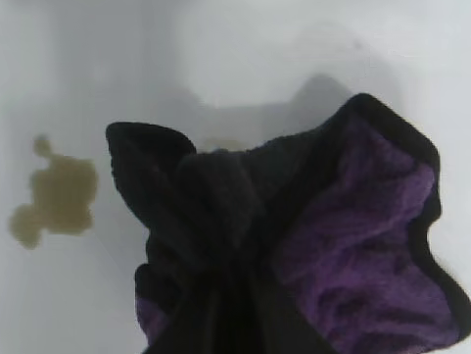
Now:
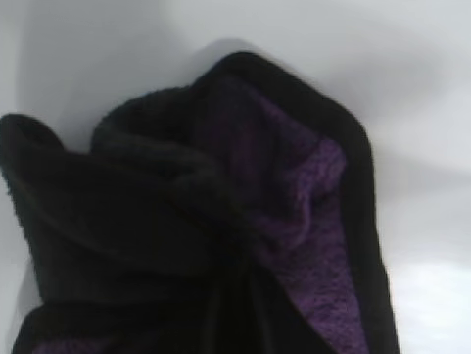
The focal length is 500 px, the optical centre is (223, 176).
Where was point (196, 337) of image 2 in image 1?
on the gripper
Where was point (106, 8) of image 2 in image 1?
[2, 126]
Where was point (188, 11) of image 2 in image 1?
[43, 114]
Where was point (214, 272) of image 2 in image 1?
on the gripper
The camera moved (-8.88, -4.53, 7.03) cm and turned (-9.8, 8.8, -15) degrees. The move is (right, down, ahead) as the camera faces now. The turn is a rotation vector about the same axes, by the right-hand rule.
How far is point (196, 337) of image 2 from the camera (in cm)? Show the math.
Match in image 1: it moves with the camera, so can't triangulate
Depth ≈ 8.6 cm
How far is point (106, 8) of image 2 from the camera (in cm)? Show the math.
Match in image 1: (2, 126)
Lens distortion: small
With the camera's turn undone = (2, 126) rotated by (9.8, -8.8, 15) degrees = (-73, -45)
Disparity in x = -73 − 106 = -179 px
Pixels from centre = -73 − 223 = -296 px
Depth = (focal length × move right − pixels from centre × move ahead) / disparity = (500 × (-8.88) − (-296) × 7.03) / (-179) = (-4440 − (-2080.88)) / (-179) = -2359.12 / (-179) = 13.2 cm
